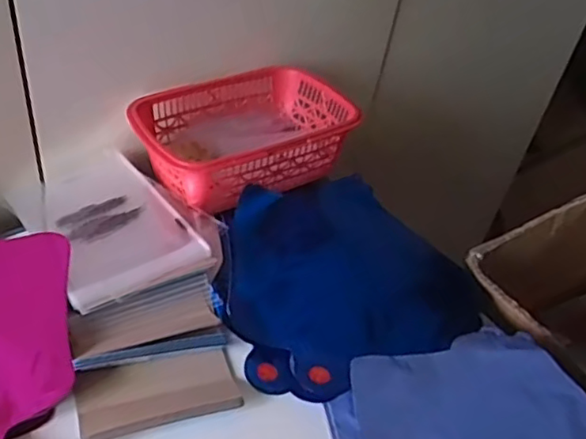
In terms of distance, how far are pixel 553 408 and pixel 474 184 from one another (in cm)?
84.6

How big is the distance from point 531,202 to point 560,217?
483mm

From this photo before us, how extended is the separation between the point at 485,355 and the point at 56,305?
34.7 centimetres

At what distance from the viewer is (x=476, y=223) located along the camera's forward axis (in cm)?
136.2

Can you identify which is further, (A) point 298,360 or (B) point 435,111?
(B) point 435,111

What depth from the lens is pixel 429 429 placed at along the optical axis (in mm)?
468

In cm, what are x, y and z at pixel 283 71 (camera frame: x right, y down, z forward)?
(-1.2, -16.9, 69.2)

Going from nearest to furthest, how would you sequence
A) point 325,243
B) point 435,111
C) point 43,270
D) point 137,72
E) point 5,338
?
point 5,338 < point 43,270 < point 325,243 < point 137,72 < point 435,111

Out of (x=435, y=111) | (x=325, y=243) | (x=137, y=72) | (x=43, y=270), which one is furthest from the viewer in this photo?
(x=435, y=111)

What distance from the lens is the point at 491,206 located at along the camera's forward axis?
133.1cm

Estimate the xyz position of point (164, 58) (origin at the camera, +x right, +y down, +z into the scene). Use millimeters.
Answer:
(-160, -202, 740)

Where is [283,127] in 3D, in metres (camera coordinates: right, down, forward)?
(-0.012, -0.106, 0.703)

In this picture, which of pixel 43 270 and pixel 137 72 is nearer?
pixel 43 270

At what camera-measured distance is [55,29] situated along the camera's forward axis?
2.189 feet

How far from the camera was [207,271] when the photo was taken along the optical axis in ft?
1.71

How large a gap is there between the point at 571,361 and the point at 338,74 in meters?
0.49

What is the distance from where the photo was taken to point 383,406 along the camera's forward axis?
46.5cm

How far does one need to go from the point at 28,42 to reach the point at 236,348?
1.414ft

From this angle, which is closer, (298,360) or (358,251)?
(298,360)

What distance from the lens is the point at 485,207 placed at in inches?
52.64

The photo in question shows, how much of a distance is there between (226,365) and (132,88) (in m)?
0.39

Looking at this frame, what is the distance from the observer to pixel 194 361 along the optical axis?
1.528 ft

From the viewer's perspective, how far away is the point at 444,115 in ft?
4.02
